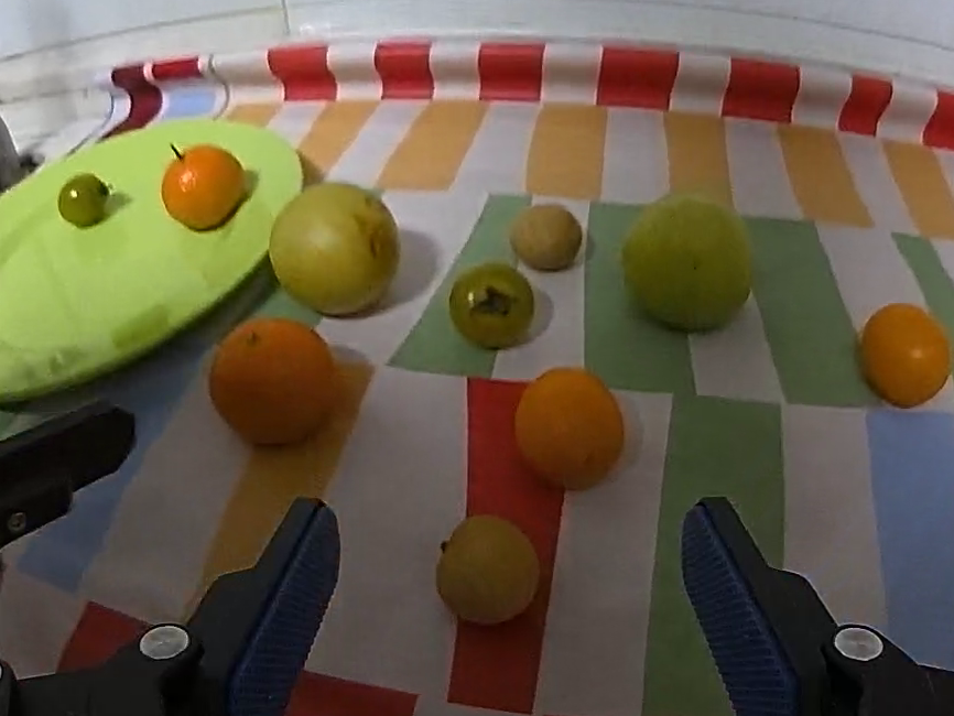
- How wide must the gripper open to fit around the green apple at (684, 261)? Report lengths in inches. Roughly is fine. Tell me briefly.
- In reality, the green apple at (684, 261) is 2 inches wide.
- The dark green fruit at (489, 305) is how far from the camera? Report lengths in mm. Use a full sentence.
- Along the camera's viewing axis, the dark green fruit at (489, 305) is 229 millimeters out.
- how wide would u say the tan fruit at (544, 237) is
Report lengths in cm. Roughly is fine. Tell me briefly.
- The width of the tan fruit at (544, 237) is 3 centimeters.
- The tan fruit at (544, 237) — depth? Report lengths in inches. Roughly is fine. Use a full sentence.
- Seen from the camera, the tan fruit at (544, 237) lies at a depth of 10 inches.
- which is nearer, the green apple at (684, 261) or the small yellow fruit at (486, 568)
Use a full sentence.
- Between the green apple at (684, 261) and the small yellow fruit at (486, 568), the one that comes first in depth is the small yellow fruit.
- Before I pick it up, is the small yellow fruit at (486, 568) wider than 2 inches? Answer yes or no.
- no
